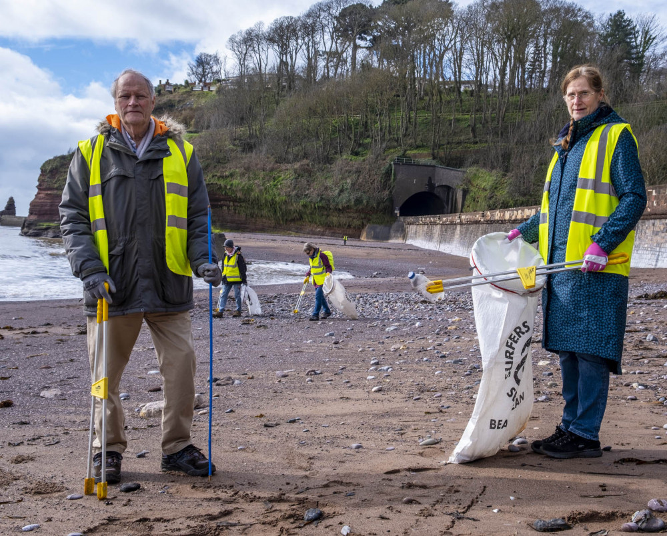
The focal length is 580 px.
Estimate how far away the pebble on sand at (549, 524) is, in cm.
235.2
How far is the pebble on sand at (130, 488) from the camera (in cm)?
297.1
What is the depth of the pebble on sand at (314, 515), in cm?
256.4
